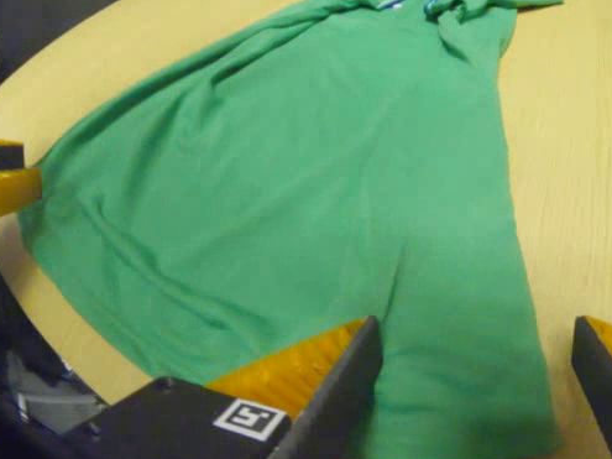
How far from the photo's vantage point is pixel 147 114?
0.941ft

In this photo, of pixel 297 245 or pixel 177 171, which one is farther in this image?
pixel 177 171

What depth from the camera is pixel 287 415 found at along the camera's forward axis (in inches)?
3.73

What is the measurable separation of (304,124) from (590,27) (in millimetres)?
317

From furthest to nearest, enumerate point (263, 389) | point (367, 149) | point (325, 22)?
point (325, 22), point (367, 149), point (263, 389)

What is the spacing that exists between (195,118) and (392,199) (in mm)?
166

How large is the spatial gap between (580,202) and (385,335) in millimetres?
133

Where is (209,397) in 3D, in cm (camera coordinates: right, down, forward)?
(-3.3, 5.3, 10.0)

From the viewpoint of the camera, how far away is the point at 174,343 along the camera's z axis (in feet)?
0.624

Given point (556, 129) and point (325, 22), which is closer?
point (556, 129)

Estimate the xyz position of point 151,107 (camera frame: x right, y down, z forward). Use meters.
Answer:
(-0.138, -0.099, 0.297)

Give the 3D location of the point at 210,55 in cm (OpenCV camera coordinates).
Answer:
(-10.2, -16.7, 32.7)

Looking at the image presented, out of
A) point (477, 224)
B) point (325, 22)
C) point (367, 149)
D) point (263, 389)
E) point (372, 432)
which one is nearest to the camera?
point (263, 389)

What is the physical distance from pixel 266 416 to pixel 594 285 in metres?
0.158

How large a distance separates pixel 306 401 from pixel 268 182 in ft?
0.508

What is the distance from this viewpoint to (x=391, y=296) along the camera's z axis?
0.584ft

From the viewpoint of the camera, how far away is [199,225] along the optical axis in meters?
0.228

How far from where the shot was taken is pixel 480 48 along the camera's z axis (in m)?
0.263

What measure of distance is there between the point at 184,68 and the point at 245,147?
0.458 feet

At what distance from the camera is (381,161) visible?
0.736ft

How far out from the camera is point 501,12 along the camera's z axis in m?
0.299

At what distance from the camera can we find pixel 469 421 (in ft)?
0.445
